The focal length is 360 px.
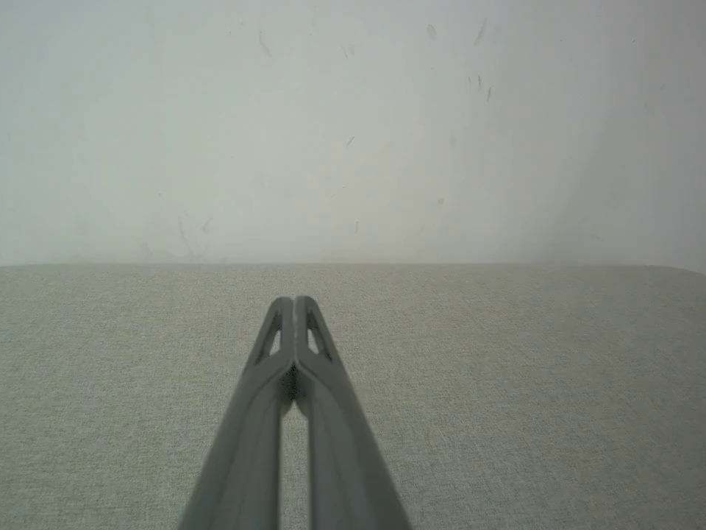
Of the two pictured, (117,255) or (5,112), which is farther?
(117,255)

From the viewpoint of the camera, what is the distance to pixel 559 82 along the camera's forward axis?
516 millimetres

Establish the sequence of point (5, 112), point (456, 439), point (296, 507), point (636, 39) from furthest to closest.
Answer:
1. point (636, 39)
2. point (5, 112)
3. point (456, 439)
4. point (296, 507)

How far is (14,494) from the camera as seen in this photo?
166 millimetres

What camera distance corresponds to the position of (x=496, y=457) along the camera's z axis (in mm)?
231

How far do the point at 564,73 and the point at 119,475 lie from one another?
64.7 cm

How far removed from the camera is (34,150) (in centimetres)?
40.9

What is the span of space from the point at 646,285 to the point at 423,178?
1.032 ft

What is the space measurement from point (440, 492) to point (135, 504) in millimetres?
162

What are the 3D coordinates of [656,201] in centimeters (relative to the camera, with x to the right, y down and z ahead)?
(51.7, -10.9, 66.6)

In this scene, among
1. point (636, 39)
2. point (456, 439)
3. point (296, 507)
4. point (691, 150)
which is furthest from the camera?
point (691, 150)

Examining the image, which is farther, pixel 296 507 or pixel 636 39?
pixel 636 39

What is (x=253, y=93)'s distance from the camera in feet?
1.432

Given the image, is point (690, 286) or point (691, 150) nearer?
point (690, 286)

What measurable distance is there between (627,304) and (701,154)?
0.405 metres

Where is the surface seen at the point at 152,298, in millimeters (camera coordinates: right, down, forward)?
(-194, 33, 330)

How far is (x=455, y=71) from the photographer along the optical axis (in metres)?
0.478

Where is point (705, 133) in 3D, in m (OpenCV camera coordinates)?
(0.562, -0.210, 0.613)

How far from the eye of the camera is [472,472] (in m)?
0.220

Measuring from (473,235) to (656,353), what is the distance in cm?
31.2

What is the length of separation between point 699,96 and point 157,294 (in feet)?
2.644

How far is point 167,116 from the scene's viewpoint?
16.78 inches

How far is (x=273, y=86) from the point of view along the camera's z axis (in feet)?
1.435
